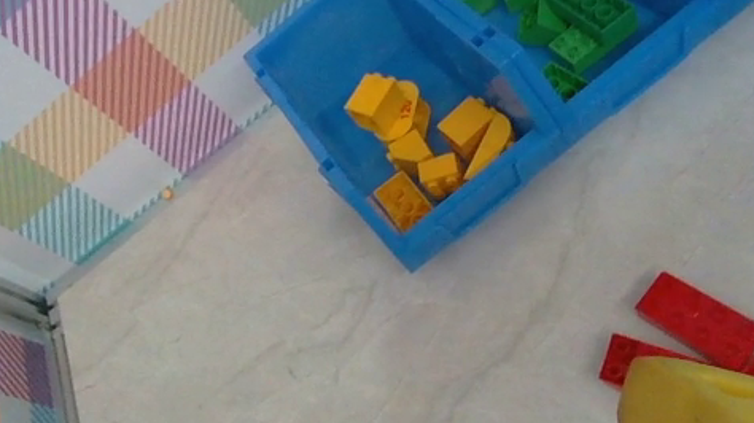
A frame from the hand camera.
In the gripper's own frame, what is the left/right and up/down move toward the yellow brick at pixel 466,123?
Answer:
right by 13.7 centimetres, down by 12.8 centimetres
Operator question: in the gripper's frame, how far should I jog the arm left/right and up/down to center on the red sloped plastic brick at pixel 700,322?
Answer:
right by 24.5 centimetres, down by 18.4 centimetres
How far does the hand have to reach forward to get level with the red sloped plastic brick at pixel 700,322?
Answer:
22.8 centimetres
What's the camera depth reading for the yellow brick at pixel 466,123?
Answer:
51.6 centimetres
